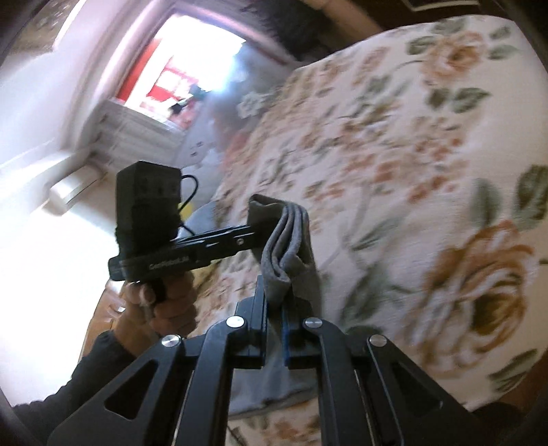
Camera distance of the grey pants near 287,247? Measured from the camera, the grey pants near 287,247 is 0.131 metres away.
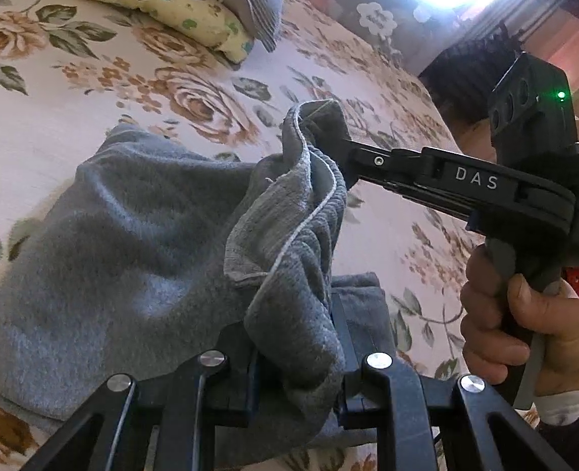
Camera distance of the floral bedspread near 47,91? Measured from the camera, the floral bedspread near 47,91 is 0.260 metres away.
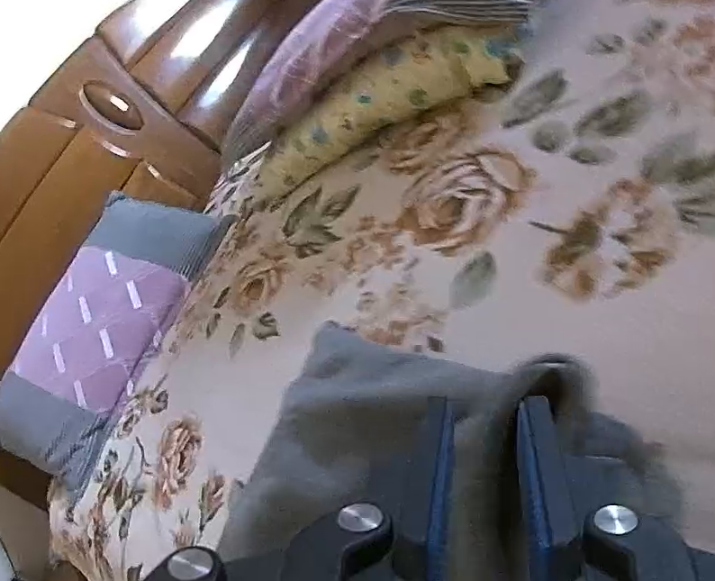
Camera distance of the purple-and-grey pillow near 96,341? Measured from the camera, the purple-and-grey pillow near 96,341 is 0.973 metres away.
